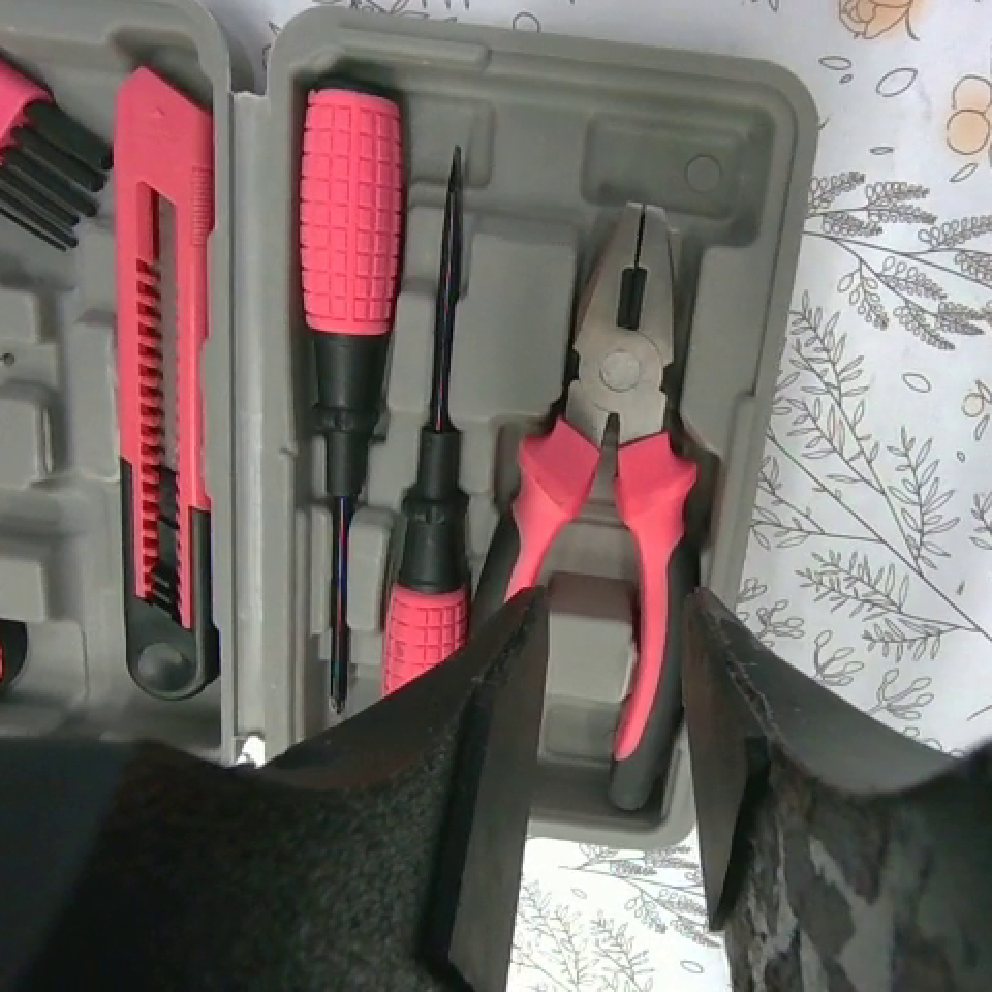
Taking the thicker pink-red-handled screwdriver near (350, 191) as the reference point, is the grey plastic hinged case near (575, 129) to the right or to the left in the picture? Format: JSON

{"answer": "right"}

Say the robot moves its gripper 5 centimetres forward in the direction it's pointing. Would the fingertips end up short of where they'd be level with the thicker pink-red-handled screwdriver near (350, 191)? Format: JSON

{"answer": true}

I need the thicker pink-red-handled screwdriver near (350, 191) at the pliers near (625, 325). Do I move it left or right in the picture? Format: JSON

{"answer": "right"}

